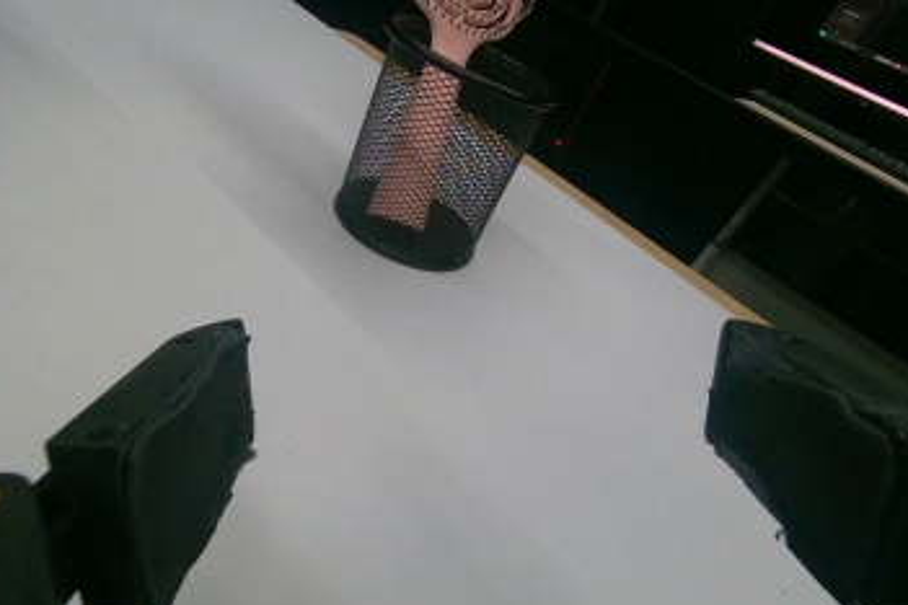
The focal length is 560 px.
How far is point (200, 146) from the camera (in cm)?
30.2
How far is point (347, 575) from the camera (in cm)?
15.3
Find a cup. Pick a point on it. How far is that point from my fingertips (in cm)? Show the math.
Where the fingertips would meet: at (477, 343), depth ≈ 11.2 cm
Cup: at (443, 156), depth ≈ 25.9 cm
Ahead = object depth − fingertip depth = 25.9 − 11.2 = 14.7 cm
Right of the fingertips ≈ -0.4 cm
Down from the fingertips ≈ -7.7 cm
Straight-line distance = √(ahead² + right² + down²) = √(14.7² + (-0.4)² + (-7.7)²) = 16.6 cm
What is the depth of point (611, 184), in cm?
178.0
